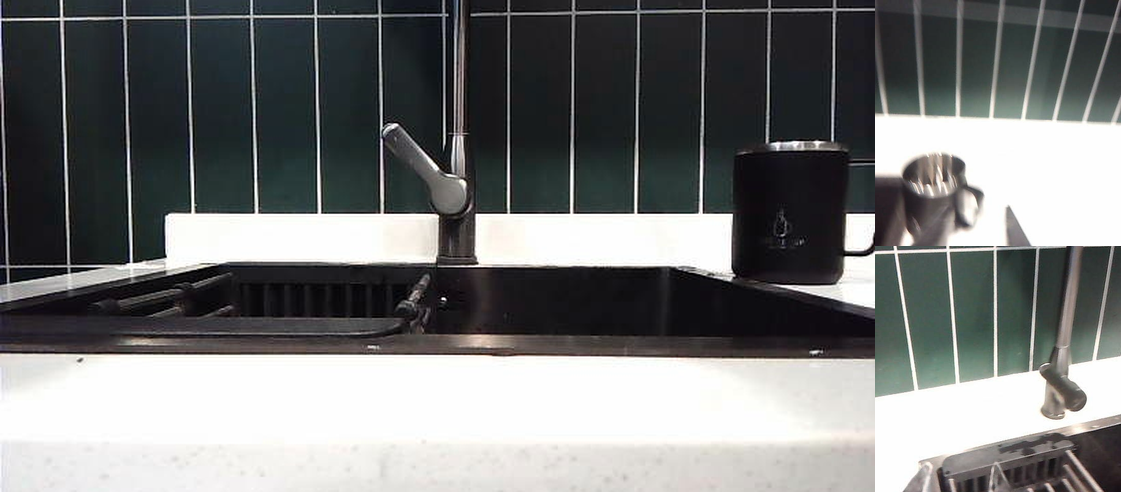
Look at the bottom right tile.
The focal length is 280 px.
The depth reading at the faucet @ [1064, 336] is 467 mm.
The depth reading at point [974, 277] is 458 mm.
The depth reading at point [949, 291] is 453 mm.
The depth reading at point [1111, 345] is 626 mm.
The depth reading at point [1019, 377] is 568 mm.
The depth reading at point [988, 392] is 552 mm.
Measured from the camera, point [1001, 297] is 489 mm away.
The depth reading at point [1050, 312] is 535 mm.
